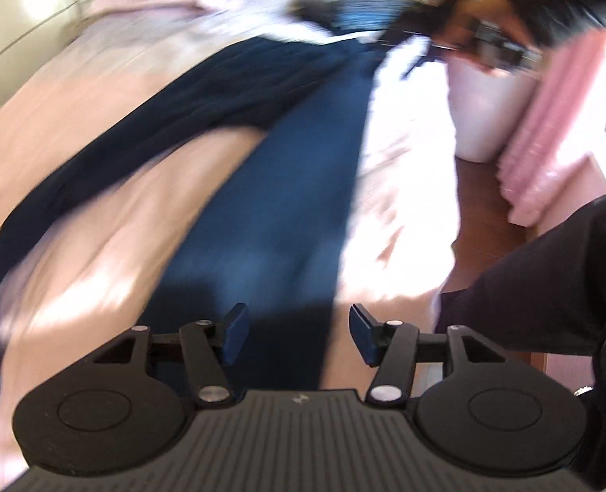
Q1. Which is farther away in this picture, the spot at (150, 118) or the spot at (174, 356)?
A1. the spot at (150, 118)

Q2. How far back is the spot at (435, 75) relative to the spot at (393, 99), as seen by the camera, in cm?
A2. 6.9 centimeters

Q3. Camera distance of the spot at (71, 140), in cm?
A3. 39.4 centimeters

Q4. Quick check: how far is the spot at (174, 356) from the spot at (393, 99), in cm?
A4. 43.4 centimeters

